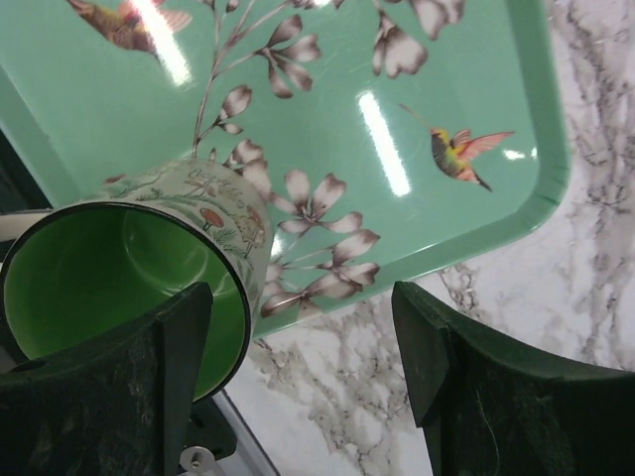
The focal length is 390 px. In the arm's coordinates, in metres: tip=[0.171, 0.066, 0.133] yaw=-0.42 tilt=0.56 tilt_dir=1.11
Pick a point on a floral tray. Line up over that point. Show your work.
Floral tray: at (393, 126)
Spot straight below the gripper: (300, 211)
Gap right in the image ≈ 0.059 m
Gap up in the image ≈ 0.055 m
Image right, in the arm's axes = (cos(yaw), sin(yaw)) = (cos(-0.42), sin(-0.42)) = (0.913, -0.408)
Image up, in the arm's axes = (-sin(yaw), cos(yaw)) = (0.408, 0.913)
Move = gap right · image right + gap up · image up = 0.059 · (0.913, -0.408) + 0.055 · (0.408, 0.913) = (0.076, 0.026) m
Target = tip + move = (0.171, 0.066) + (0.076, 0.026) = (0.247, 0.092) m
Distance to move = √(0.076² + 0.026²) = 0.080 m
Lined up to begin with (within 0.02 m)? 0.080 ≥ 0.02, so no
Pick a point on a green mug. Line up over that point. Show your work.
Green mug: at (91, 263)
Spot straight below the gripper: (300, 211)
Gap right in the image ≈ -0.109 m
Gap up in the image ≈ -0.011 m
Image right, in the arm's axes = (cos(yaw), sin(yaw)) = (cos(-0.42), sin(-0.42)) = (0.913, -0.408)
Image up, in the arm's axes = (-sin(yaw), cos(yaw)) = (0.408, 0.913)
Move = gap right · image right + gap up · image up = -0.109 · (0.913, -0.408) + (-0.011) · (0.408, 0.913) = (-0.104, 0.034) m
Target = tip + move = (0.171, 0.066) + (-0.104, 0.034) = (0.067, 0.100) m
Distance to move = √((-0.104)² + 0.034²) = 0.109 m
Lined up to begin with (within 0.02 m)? 0.109 ≥ 0.02, so no
